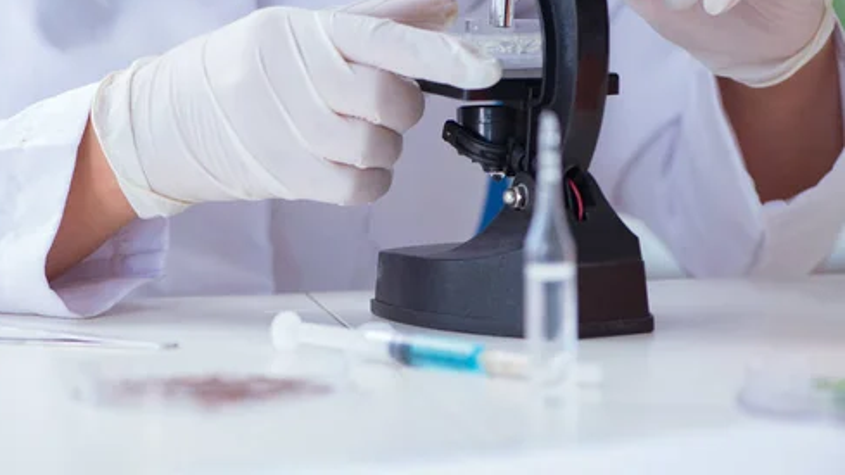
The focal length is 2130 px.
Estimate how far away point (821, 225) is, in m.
1.205
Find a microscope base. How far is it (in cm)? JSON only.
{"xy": [498, 280], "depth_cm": 88.3}
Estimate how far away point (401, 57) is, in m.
0.894
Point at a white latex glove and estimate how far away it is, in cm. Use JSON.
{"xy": [282, 106], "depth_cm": 92.2}
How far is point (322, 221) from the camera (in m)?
1.223
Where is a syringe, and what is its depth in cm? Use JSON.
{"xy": [408, 349], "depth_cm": 81.5}
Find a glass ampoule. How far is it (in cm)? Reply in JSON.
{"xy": [552, 270], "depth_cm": 78.7}
